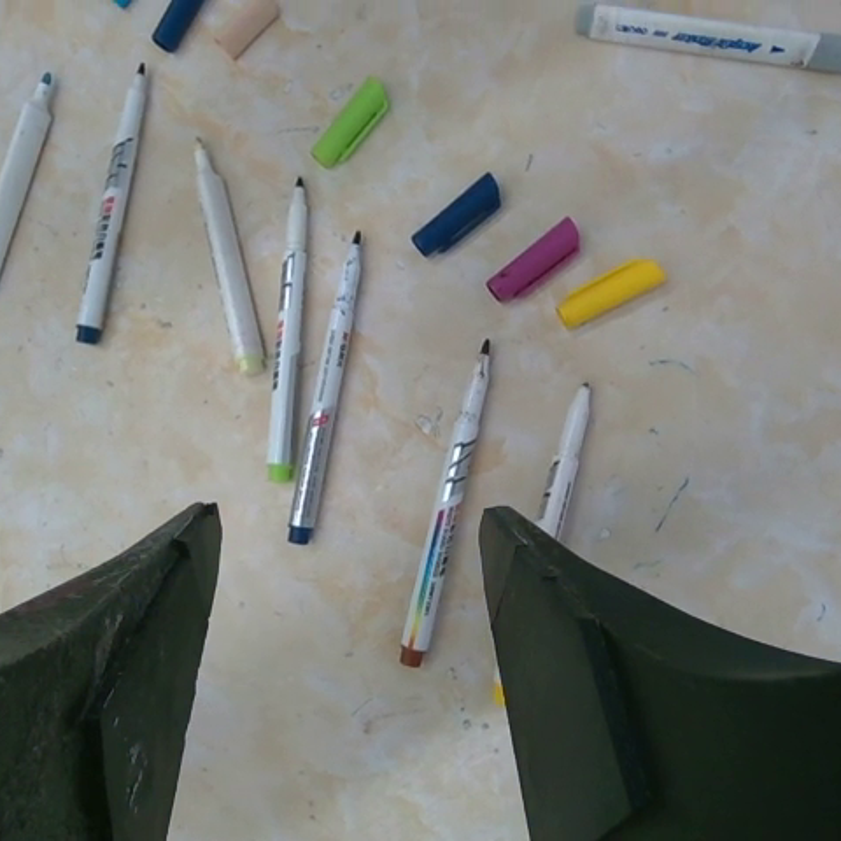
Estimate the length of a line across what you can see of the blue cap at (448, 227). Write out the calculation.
Real span ≈ 4.1 cm
Opposite edges: (421, 251), (498, 185)
Span in pixels = √((498 − 421)² + (251 − 185)²) = 101 px
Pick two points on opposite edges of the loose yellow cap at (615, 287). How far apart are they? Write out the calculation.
Real span ≈ 4.3 cm
Opposite edges: (558, 316), (660, 265)
Span in pixels = √((660 − 558)² + (316 − 265)²) = 114 px
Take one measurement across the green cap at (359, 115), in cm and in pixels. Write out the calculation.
Real span ≈ 4.3 cm
Opposite edges: (320, 163), (384, 86)
Span in pixels = √((384 − 320)² + (163 − 86)²) = 100 px
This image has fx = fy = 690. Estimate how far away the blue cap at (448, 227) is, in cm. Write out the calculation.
Distance from the camera = focal length × real span ÷ span in pixels = 690 × 4.1 ÷ 101 = 28.0 cm
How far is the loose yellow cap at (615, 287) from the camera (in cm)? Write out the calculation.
Distance from the camera = focal length × real span ÷ span in pixels = 690 × 4.3 ÷ 114 = 26.0 cm
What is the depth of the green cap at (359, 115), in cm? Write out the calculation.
Distance from the camera = focal length × real span ÷ span in pixels = 690 × 4.3 ÷ 100 = 29.7 cm
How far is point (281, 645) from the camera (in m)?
0.291
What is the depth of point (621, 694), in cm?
7.4
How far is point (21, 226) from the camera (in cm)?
33.1
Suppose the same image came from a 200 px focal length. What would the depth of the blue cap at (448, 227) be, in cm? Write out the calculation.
Distance from the camera = focal length × real span ÷ span in pixels = 200 × 4.1 ÷ 101 = 8.1 cm
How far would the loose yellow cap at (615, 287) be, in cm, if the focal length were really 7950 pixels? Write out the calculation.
Distance from the camera = focal length × real span ÷ span in pixels = 7950 × 4.3 ÷ 114 = 299.9 cm
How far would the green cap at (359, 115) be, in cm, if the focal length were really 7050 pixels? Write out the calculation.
Distance from the camera = focal length × real span ÷ span in pixels = 7050 × 4.3 ÷ 100 = 303.1 cm
